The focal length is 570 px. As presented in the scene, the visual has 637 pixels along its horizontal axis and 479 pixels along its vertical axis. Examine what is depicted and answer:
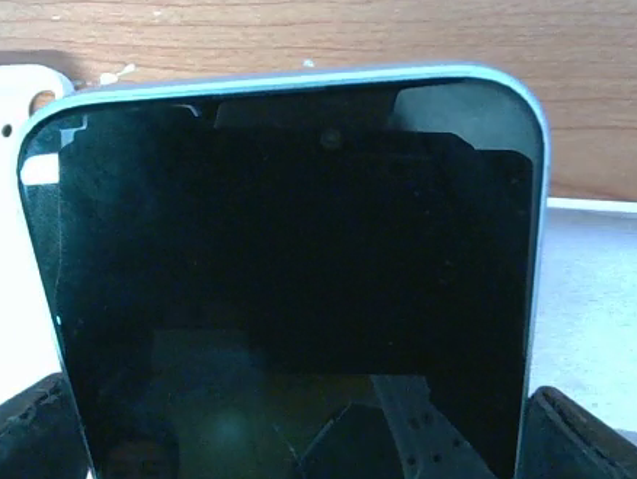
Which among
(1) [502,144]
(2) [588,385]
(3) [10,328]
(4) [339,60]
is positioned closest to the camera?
(1) [502,144]

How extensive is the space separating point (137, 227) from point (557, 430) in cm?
6.5

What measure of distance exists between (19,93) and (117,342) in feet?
0.63

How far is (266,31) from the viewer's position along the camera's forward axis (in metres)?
0.20

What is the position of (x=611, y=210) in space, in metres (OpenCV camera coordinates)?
(0.087, -0.009, 0.172)

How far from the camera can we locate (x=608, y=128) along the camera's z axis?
178 mm

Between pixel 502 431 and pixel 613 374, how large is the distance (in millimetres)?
108

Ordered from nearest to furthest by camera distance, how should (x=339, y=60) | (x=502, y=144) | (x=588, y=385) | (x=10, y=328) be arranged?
1. (x=502, y=144)
2. (x=588, y=385)
3. (x=339, y=60)
4. (x=10, y=328)

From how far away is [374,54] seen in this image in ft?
0.64

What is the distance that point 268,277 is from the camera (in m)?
0.08

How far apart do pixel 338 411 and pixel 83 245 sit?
4.4 cm

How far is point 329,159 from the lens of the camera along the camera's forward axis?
0.07m

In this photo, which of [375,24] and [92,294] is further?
[375,24]

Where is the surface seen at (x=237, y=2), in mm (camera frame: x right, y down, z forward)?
(-30, -88, 206)

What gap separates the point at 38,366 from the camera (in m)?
0.23

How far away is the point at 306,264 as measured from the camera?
0.08 meters

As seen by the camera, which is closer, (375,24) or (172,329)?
(172,329)

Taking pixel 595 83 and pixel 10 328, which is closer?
pixel 595 83

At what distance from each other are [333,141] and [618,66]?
0.476ft

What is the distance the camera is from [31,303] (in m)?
0.23

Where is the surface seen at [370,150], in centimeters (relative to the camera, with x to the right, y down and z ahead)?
(0.7, -1.1, 7.3)

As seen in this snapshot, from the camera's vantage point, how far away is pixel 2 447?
0.07 m

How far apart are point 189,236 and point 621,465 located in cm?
6.1
